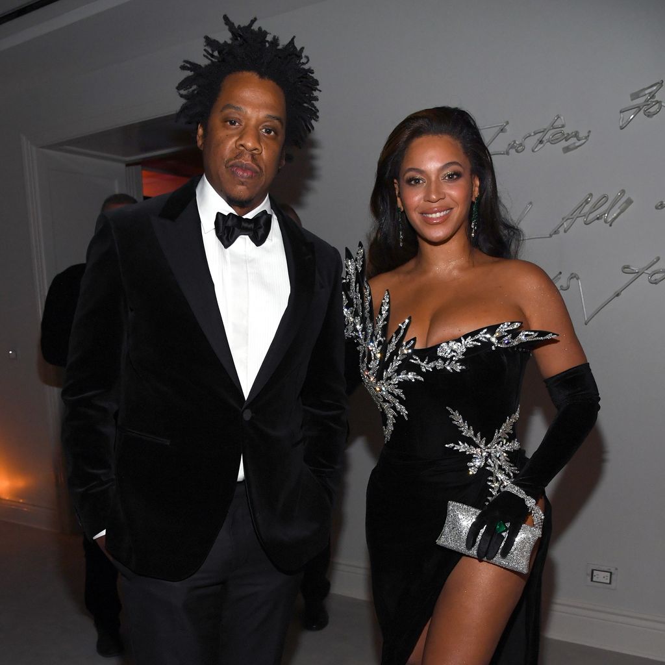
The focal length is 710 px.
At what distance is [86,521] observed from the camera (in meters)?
1.64

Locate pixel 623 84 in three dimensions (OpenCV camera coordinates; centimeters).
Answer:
(123, -105, 300)

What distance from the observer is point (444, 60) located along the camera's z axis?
3.41m

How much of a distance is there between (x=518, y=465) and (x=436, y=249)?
2.37 ft

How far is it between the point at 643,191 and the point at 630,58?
0.56m

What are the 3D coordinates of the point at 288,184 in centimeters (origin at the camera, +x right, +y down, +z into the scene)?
(-25, -84, 405)

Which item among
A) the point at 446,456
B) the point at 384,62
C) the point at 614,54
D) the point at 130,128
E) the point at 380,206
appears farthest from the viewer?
the point at 130,128

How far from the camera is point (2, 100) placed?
529 centimetres

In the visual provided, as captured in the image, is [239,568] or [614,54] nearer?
[239,568]

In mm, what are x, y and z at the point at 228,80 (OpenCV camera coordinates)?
(-262, -638, 1797)

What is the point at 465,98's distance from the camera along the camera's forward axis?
337cm

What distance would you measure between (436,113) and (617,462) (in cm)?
183

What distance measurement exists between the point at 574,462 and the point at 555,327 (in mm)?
1386

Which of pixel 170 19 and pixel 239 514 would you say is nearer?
pixel 239 514

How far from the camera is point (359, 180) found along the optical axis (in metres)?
3.75

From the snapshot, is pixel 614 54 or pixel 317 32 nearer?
pixel 614 54

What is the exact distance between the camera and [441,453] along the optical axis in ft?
6.84

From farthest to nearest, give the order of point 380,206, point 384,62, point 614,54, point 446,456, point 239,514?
point 384,62
point 614,54
point 380,206
point 446,456
point 239,514

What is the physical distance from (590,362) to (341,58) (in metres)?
2.00

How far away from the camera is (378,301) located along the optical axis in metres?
2.38

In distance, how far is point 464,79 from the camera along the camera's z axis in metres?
3.36

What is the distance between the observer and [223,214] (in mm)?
1727

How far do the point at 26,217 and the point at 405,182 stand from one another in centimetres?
377
